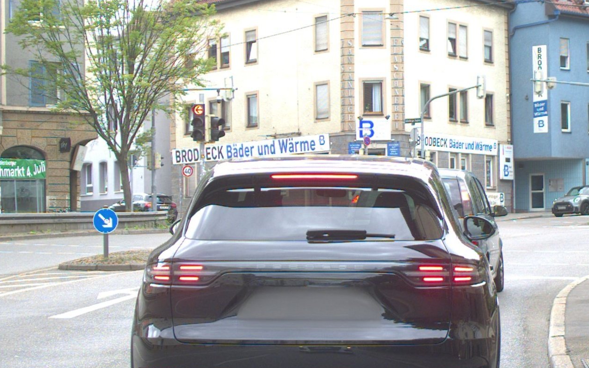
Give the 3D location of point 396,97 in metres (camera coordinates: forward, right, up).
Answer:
(74.08, 4.73, 3.99)

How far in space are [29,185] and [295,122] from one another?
1108 inches

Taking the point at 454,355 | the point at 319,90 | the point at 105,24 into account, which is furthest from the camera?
the point at 319,90

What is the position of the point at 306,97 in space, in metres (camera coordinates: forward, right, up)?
(77.45, 0.58, 4.15)

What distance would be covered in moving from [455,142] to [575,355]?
2535 inches

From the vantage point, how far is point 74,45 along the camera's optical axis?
58203mm

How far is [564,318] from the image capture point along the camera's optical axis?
1663cm

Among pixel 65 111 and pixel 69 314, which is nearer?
pixel 69 314

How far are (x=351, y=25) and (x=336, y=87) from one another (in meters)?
3.09

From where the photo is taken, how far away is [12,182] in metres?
61.3

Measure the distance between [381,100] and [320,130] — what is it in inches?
178

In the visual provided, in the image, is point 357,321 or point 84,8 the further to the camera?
point 84,8

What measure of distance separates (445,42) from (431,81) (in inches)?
94.8

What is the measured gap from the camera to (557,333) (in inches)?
597

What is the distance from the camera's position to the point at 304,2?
7761 centimetres

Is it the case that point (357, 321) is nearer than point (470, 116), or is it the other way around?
point (357, 321)

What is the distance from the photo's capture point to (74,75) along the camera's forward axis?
6319 cm

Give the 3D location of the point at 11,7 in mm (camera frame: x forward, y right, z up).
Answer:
(60645, -10644, 6598)

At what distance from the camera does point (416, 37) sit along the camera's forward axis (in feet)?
243

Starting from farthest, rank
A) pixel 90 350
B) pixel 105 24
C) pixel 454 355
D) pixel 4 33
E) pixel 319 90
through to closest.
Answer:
pixel 319 90 → pixel 4 33 → pixel 105 24 → pixel 90 350 → pixel 454 355

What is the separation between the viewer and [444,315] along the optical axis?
778cm

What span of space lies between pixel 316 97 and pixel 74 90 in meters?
16.7

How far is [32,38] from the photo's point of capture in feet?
204
